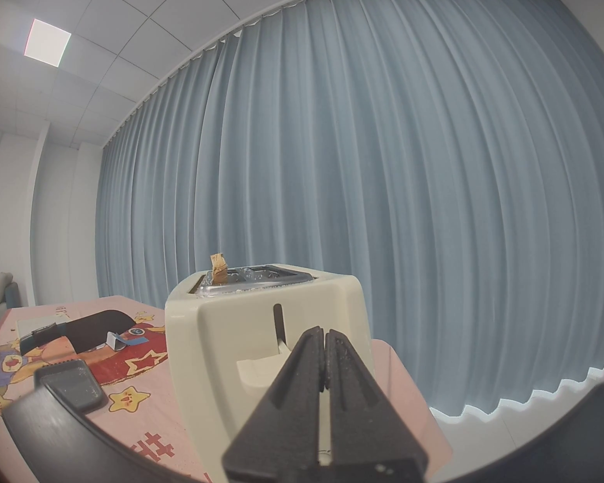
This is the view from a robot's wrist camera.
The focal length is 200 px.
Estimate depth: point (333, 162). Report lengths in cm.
Approximately 89.1cm.
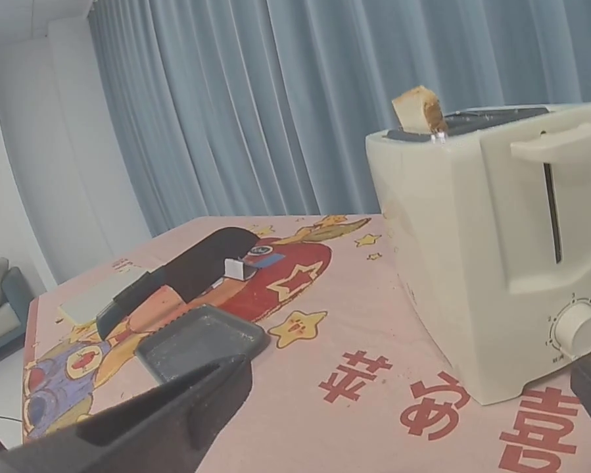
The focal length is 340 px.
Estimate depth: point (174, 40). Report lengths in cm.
Approximately 193.8cm.
